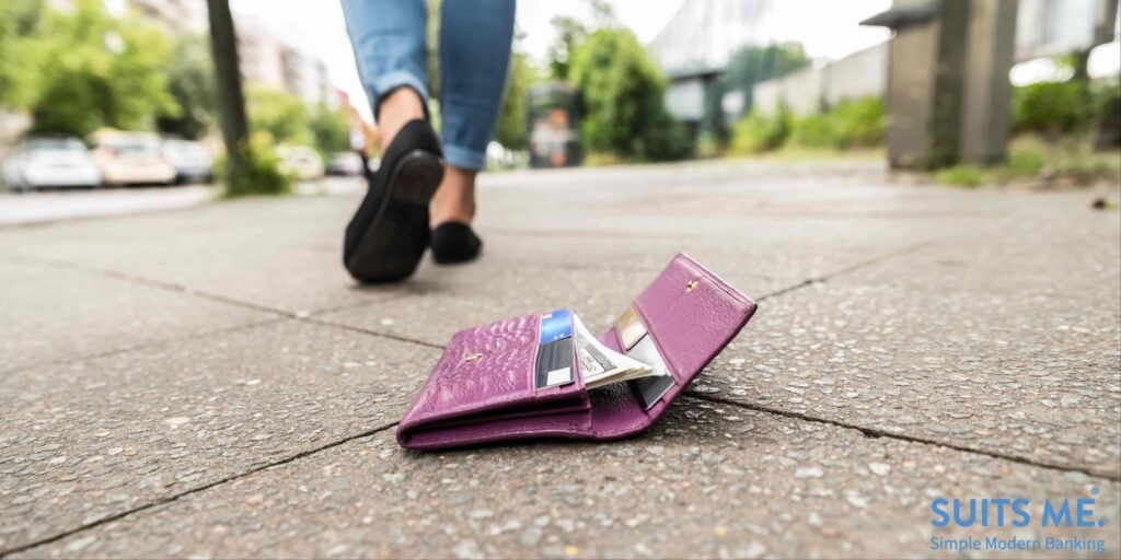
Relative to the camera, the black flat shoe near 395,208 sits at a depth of 956 mm.
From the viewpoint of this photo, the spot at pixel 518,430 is 549 mm away.
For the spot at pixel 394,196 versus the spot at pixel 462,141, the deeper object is the spot at pixel 462,141.
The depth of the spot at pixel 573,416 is 556 mm.
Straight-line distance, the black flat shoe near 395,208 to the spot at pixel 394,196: 17 mm.
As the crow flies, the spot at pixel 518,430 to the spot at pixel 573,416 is 38 mm.
